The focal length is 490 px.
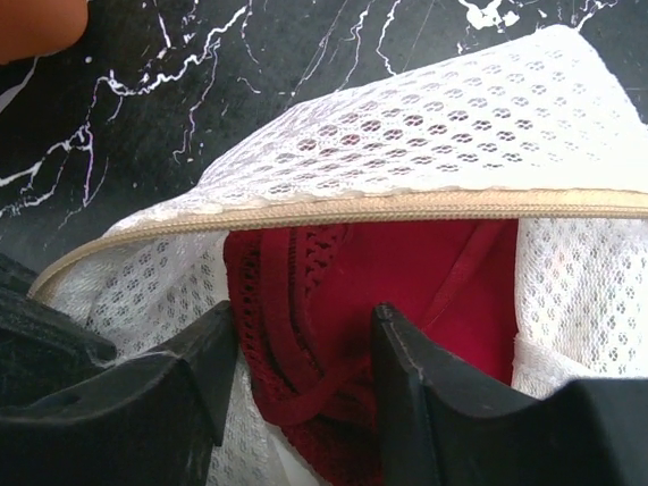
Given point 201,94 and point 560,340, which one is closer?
point 560,340

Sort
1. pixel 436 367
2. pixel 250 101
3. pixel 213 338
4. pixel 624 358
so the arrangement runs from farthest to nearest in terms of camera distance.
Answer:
pixel 250 101
pixel 624 358
pixel 213 338
pixel 436 367

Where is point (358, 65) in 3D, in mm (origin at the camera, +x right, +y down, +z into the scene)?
(17, -86, 240)

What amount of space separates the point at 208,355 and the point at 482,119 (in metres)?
0.077

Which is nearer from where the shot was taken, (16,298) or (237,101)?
(16,298)

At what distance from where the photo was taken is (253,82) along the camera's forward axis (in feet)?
0.794

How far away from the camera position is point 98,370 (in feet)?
0.387

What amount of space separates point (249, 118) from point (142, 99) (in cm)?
5.5

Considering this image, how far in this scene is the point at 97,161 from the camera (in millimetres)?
242

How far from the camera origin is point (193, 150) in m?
0.240

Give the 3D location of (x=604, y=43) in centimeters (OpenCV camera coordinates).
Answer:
(13.4, -9.5, 23.4)

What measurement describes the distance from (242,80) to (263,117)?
22 millimetres

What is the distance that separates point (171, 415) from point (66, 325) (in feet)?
0.133

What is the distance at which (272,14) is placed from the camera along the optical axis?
9.68 inches

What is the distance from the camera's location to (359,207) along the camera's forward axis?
9.0 cm

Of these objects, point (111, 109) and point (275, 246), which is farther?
point (111, 109)

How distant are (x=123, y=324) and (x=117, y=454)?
67 millimetres

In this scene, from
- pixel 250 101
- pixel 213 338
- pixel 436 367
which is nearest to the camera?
pixel 436 367

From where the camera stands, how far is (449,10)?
0.240 metres

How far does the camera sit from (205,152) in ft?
0.785

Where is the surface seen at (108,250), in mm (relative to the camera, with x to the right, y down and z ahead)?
(-47, 2, 107)

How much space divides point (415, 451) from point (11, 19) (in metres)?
0.228

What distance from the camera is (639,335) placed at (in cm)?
13.7
